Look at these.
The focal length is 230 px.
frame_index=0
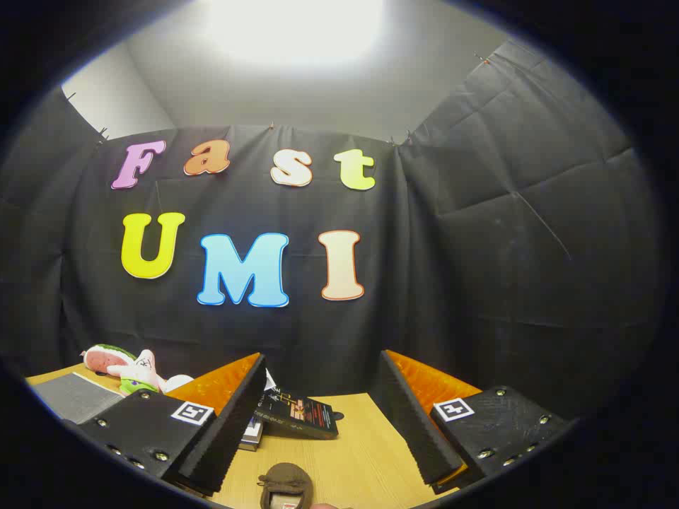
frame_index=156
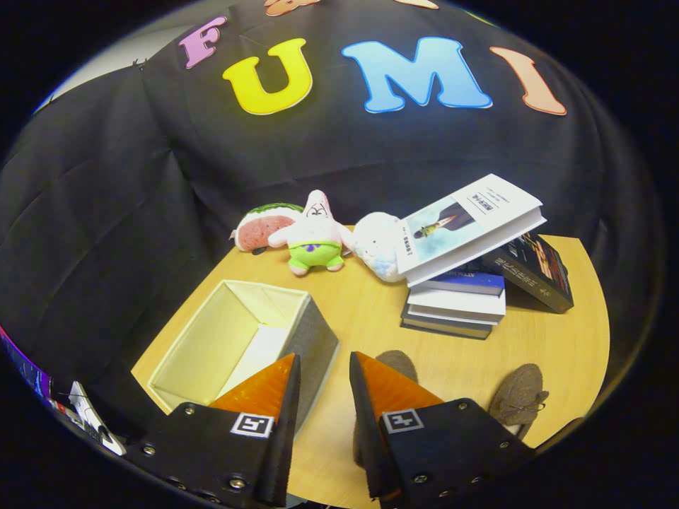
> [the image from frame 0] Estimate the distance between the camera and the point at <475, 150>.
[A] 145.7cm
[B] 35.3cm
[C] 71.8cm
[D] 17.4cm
C
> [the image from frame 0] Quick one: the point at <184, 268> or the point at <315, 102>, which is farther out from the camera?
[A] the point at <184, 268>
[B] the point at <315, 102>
B
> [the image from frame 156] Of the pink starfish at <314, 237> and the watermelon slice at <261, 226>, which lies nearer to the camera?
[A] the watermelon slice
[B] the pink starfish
B
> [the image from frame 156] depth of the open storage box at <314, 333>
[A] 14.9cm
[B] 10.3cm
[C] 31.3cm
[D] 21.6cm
C
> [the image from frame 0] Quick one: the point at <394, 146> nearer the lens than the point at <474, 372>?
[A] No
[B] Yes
A
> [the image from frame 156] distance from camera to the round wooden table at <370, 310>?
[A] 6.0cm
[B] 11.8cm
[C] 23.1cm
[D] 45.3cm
D
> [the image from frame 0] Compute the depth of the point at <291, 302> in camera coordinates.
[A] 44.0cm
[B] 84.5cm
B
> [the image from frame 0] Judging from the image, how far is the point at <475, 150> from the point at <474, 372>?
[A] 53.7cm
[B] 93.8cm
B
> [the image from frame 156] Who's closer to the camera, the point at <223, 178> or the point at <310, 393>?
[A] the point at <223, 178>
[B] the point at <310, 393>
B
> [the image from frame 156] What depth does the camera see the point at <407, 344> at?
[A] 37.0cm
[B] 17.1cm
A
